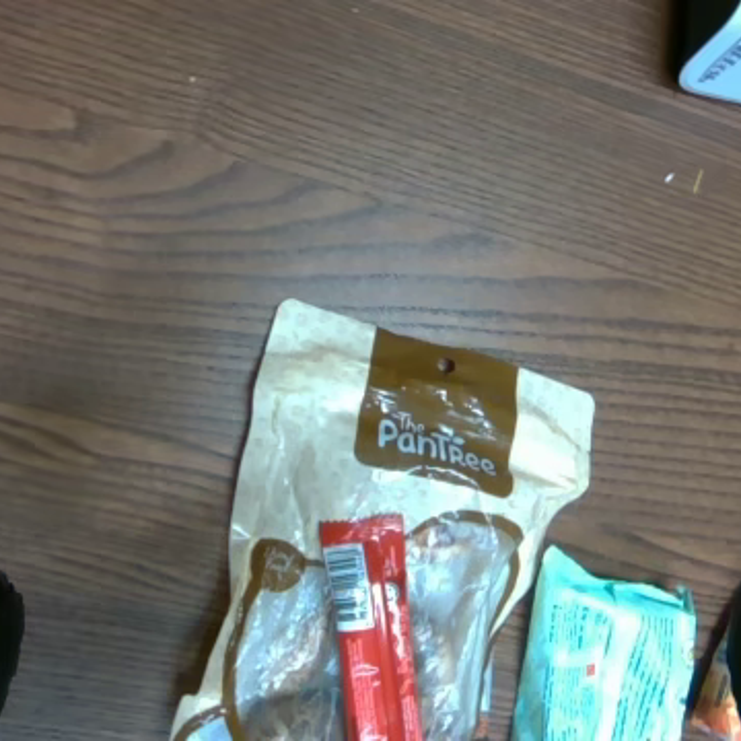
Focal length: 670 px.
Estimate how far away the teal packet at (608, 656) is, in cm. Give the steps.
Physical size ~ 7.2 cm
Endpoints: (530, 643), (693, 671)
Apparent size = sqrt((693 - 530)**2 + (671 - 643)**2) = 165 px
Depth = focal length * physical size / apparent size = 670 * 7.2 / 165 = 29.2 cm
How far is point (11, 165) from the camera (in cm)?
26.4
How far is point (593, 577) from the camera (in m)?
0.29
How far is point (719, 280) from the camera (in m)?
0.34
